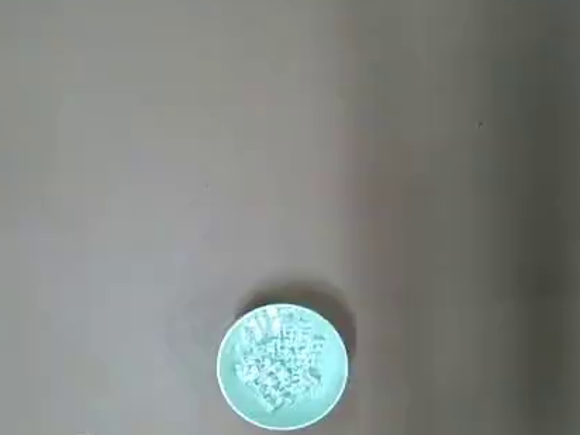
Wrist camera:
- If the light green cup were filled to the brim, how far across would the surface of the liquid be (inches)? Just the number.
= 5.1
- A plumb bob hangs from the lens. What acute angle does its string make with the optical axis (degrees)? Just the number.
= 2
